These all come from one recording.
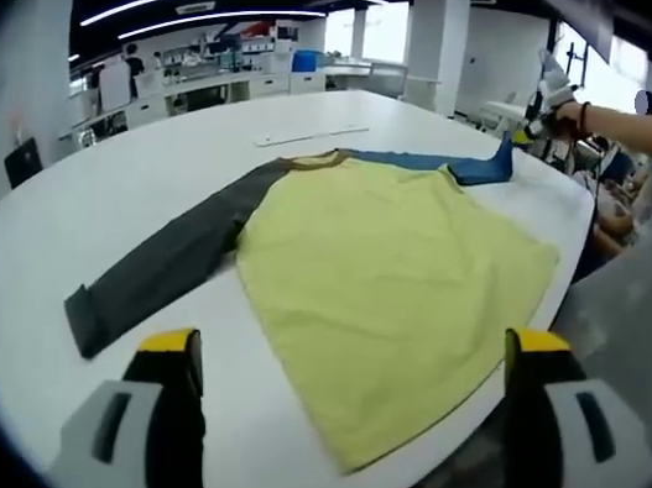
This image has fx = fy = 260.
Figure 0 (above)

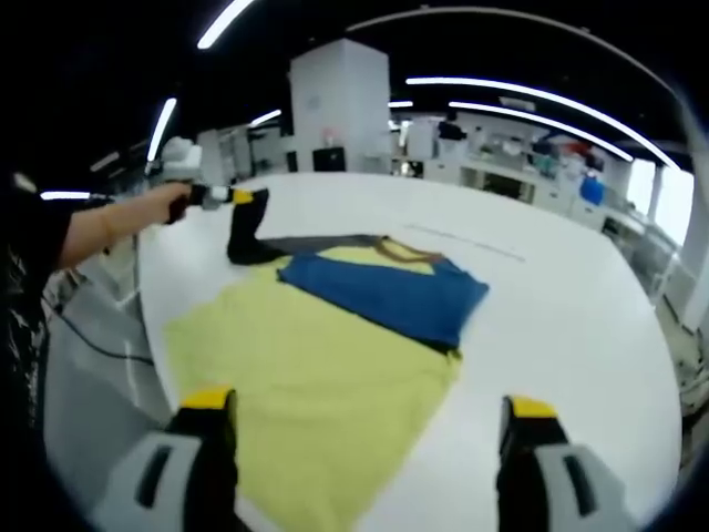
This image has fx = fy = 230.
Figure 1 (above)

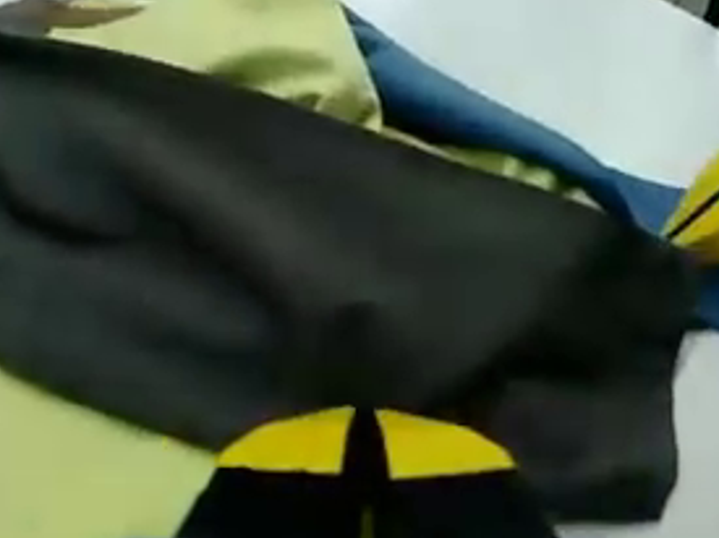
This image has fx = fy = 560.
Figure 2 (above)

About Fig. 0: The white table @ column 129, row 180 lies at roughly 0.4 metres from the camera.
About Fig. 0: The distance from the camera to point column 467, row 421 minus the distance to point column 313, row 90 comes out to -2.1 metres.
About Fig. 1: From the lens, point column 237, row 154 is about 4.3 metres away.
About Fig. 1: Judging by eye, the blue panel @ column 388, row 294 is 0.3 metres from the camera.
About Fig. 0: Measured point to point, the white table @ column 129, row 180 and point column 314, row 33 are 6.8 metres apart.
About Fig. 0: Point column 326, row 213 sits 0.3 metres from the camera.
